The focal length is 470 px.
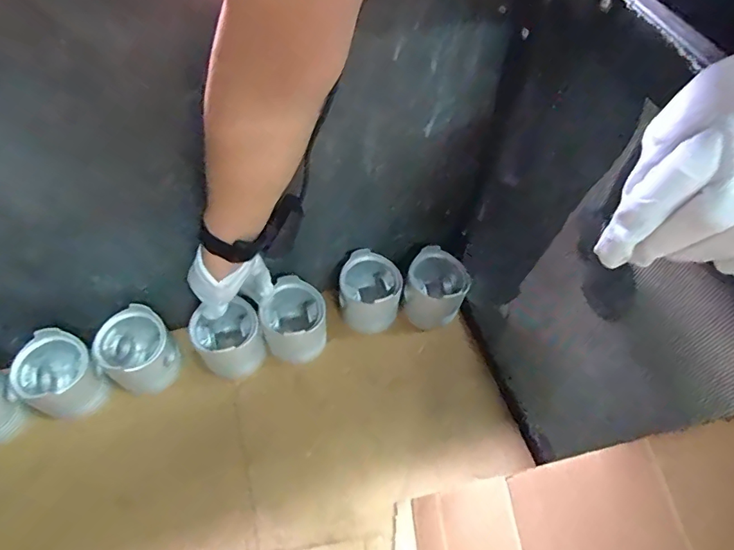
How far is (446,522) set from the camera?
1.587ft

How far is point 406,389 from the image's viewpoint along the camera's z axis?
0.63m

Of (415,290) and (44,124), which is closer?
(44,124)

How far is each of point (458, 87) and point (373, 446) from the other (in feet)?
1.41

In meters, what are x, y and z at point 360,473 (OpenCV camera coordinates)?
(-0.007, 0.241, 0.570)

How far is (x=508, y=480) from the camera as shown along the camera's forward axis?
42.4 cm

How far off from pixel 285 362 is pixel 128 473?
231 millimetres

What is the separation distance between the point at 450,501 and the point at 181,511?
0.32 meters

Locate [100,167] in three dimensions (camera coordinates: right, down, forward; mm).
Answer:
(-245, -99, 432)

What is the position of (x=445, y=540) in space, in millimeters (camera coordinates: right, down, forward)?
(81, 273, 482)

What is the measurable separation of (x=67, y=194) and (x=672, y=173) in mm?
487

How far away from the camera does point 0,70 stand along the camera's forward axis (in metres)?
0.34

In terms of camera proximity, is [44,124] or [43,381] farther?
[43,381]

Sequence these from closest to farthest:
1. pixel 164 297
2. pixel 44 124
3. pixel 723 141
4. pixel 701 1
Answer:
pixel 723 141 < pixel 44 124 < pixel 701 1 < pixel 164 297

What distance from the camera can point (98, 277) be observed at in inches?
21.65

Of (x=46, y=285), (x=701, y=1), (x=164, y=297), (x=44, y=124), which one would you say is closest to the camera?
(x=44, y=124)

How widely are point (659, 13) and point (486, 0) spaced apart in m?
0.15

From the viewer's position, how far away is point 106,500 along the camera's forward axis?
1.837 feet

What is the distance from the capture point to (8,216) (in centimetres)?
44.6

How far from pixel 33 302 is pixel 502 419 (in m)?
0.58

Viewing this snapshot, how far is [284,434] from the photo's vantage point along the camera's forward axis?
1.968 feet

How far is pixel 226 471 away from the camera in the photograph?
1.941 ft

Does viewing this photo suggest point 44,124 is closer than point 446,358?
Yes
